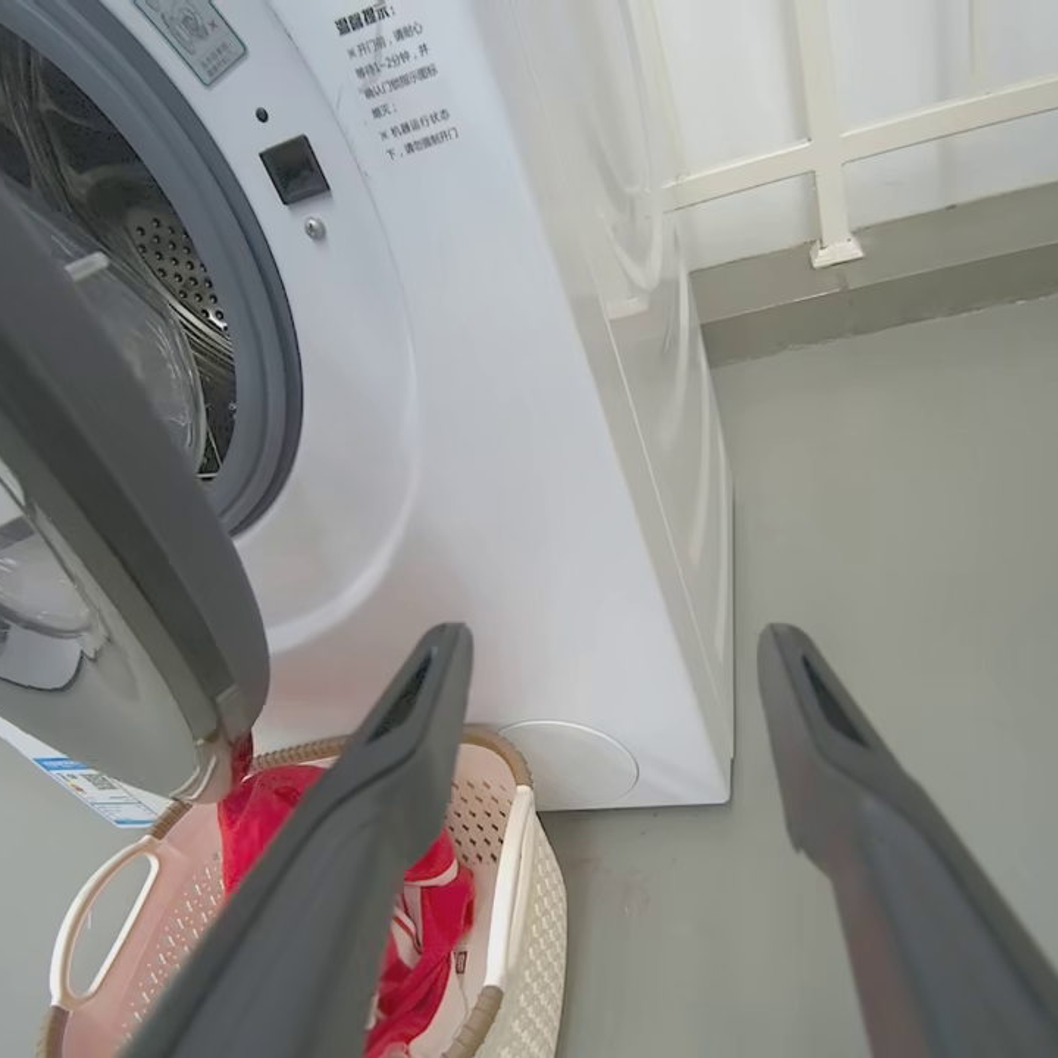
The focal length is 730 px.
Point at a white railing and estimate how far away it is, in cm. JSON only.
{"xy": [836, 144], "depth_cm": 107.8}
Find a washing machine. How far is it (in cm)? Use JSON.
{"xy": [366, 343], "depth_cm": 35.1}
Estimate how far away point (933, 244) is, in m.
1.106
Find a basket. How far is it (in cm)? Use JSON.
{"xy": [516, 979], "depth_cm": 37.6}
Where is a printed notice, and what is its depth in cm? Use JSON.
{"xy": [393, 60], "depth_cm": 25.8}
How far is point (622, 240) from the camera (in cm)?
42.1
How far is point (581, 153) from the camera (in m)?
0.344
